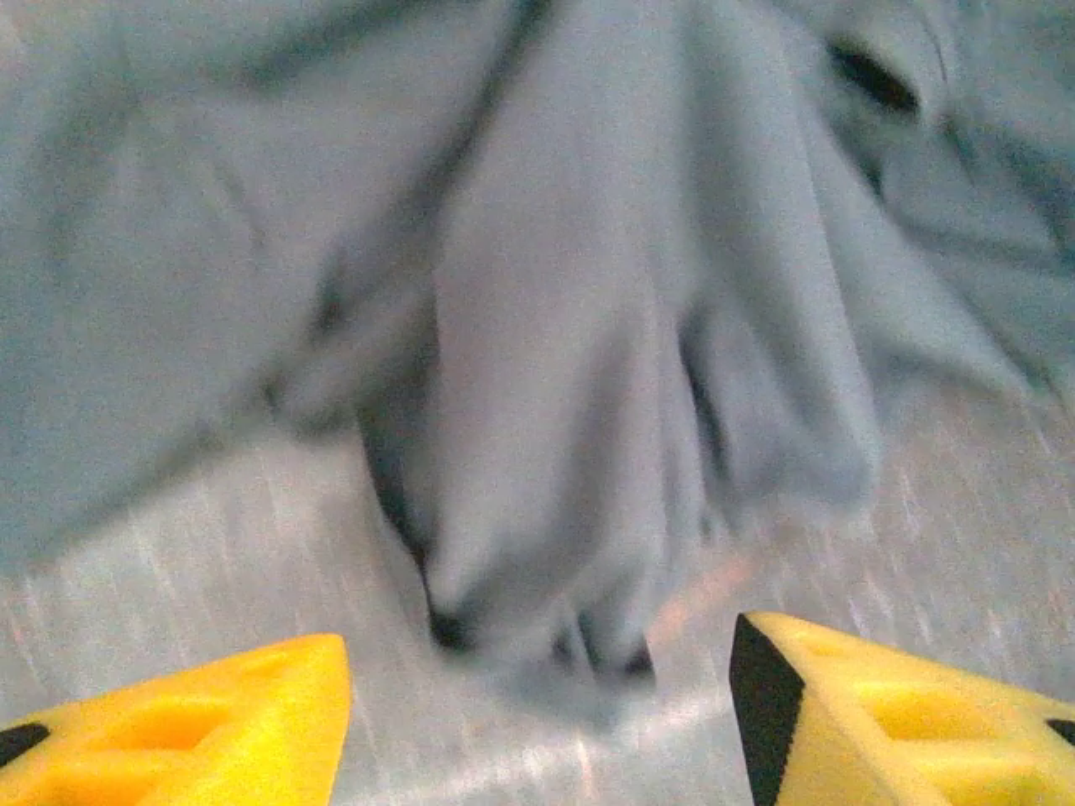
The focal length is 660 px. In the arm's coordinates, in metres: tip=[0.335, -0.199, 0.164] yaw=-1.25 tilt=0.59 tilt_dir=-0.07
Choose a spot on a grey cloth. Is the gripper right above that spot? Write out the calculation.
Grey cloth: at (726, 323)
Spot straight below the gripper: (451, 551)
Error right in the image ≈ 0.088 m
Error up in the image ≈ 0.072 m
Image right, in the arm's axes = (cos(yaw), sin(yaw)) = (cos(-1.25), sin(-1.25)) = (0.315, -0.949)
Image up, in the arm's axes = (-sin(yaw), cos(yaw)) = (0.949, 0.315)
Move = error right × image right + error up × image up = 0.088 × (0.315, -0.949) + 0.072 × (0.949, 0.315) = (0.096, -0.061) m
New position = tip + move = (0.335, -0.199) + (0.096, -0.061) = (0.431, -0.260) m
Length of the move = √(0.096² + (-0.061)²) = 0.114 m
Lined up (within 0.02 m)? 0.114 ≥ 0.02, so no
